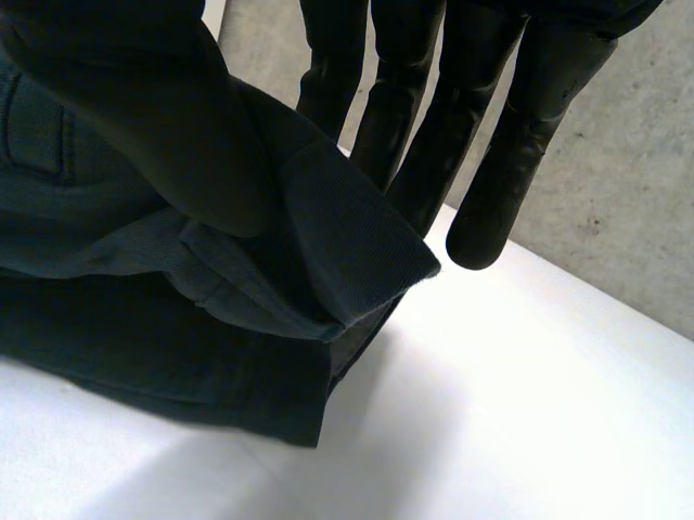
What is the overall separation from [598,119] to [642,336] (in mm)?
273

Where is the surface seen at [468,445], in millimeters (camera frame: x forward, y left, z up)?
(240, -71, -107)

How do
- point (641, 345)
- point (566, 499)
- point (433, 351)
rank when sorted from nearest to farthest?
point (566, 499) < point (433, 351) < point (641, 345)

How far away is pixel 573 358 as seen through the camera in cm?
37.5

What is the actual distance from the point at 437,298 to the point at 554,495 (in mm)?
188

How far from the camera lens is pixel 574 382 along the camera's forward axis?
33.7 centimetres

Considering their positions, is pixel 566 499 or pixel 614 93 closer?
pixel 566 499

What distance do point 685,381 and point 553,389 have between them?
0.203 m

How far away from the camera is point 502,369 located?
1.057ft

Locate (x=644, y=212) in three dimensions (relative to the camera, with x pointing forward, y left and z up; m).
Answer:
(0.533, -0.379, 0.055)

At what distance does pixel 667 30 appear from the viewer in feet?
1.599

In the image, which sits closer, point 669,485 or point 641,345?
point 669,485

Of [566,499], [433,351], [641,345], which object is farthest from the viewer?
[641,345]

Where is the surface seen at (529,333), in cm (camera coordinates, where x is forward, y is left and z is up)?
(39.3, -17.2, -7.1)

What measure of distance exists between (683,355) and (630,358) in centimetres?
11.5

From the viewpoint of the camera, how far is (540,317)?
1.407ft

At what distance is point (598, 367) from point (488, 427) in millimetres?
181

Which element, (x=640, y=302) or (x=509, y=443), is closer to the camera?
(x=509, y=443)

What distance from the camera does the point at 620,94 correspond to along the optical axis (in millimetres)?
523

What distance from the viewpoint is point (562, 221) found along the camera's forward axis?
0.587m

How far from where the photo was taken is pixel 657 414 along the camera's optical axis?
0.339m

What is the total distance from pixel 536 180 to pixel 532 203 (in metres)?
0.032

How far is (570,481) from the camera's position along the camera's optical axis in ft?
0.784
